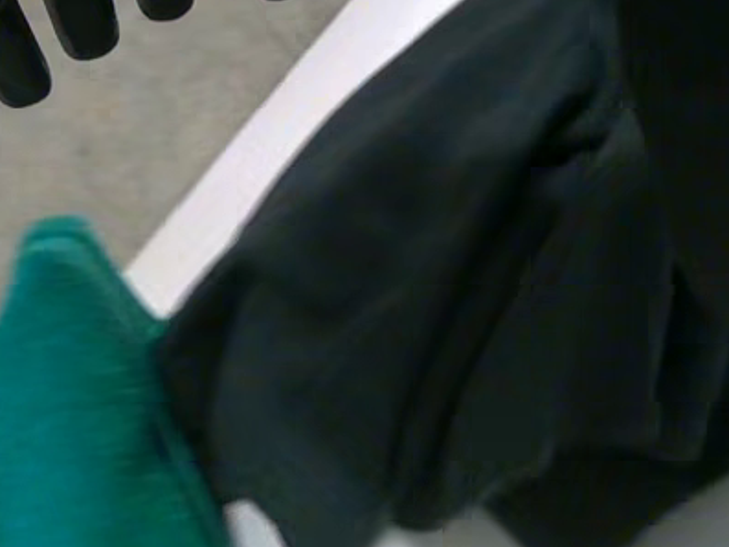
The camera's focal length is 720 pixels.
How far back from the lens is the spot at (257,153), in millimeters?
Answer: 586
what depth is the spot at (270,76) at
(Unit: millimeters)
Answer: 675
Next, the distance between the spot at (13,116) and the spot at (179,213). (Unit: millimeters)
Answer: 163
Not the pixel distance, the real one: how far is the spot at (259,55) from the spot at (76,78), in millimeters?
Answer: 169
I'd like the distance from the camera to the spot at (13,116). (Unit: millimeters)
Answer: 584
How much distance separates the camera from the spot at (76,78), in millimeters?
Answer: 599
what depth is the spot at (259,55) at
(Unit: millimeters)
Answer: 666
